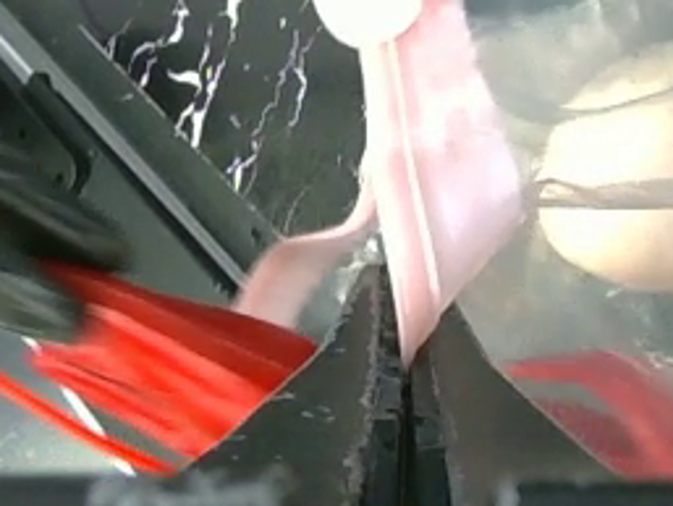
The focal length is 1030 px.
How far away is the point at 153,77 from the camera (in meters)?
0.52

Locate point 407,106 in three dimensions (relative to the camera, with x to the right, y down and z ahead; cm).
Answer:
(0.9, -1.9, 13.1)

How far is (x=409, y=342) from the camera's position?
116 millimetres

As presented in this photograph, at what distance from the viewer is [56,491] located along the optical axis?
0.04m

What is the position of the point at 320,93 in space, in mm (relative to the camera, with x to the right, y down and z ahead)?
(-7, -71, 452)

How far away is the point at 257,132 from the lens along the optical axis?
18.84 inches

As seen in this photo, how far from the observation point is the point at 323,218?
1.511 ft

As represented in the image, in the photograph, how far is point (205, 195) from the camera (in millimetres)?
505

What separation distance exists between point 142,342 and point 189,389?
12 mm

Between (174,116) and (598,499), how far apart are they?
492 mm

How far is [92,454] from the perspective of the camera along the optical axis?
0.57 metres

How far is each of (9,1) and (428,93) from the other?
51.2 cm

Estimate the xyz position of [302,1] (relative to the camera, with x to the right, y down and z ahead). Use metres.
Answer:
(-0.015, -0.112, 0.452)

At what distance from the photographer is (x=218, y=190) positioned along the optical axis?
0.50 m

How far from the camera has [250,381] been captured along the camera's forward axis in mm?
187

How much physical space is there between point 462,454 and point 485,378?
0.063 feet

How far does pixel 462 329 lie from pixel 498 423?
0.03 meters
